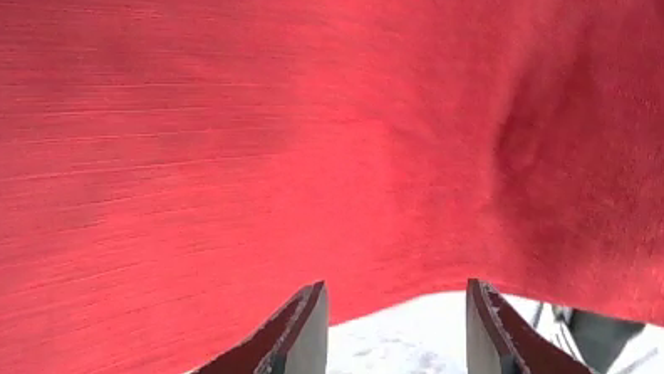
Is the separation between the cloth near [197, 62] and the tool tip below 2.4 in? Return JSON.
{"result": false}
